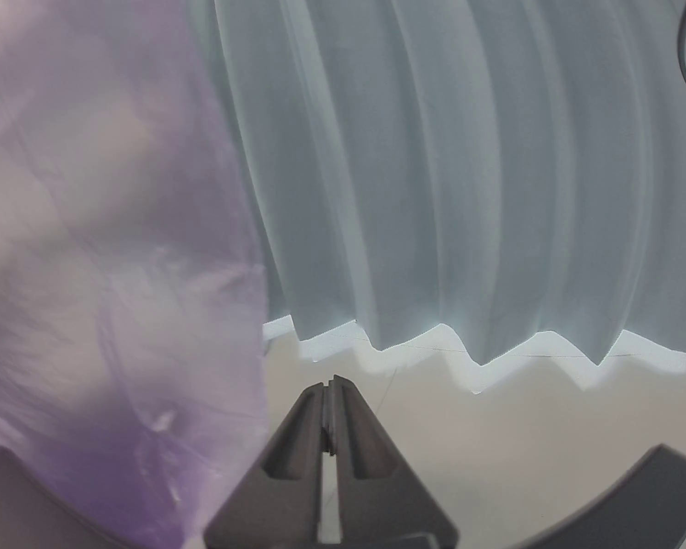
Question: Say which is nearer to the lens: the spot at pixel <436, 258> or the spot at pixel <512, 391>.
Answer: spot at pixel <512, 391>

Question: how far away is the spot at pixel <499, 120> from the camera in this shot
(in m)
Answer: 0.242

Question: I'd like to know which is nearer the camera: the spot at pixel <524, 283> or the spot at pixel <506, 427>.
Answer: spot at pixel <506, 427>

